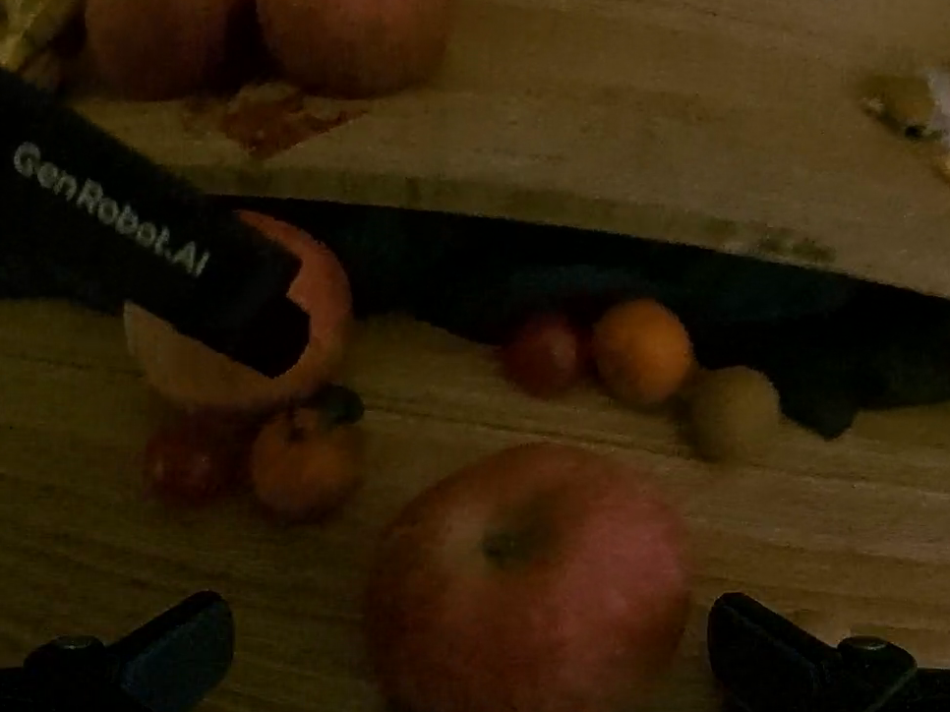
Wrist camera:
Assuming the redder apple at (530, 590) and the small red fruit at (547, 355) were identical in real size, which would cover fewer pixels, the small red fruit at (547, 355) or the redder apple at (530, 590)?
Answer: the small red fruit
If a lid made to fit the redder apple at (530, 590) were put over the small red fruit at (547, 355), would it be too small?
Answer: no
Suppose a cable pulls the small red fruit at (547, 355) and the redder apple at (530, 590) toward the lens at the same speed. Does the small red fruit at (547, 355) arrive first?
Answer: no
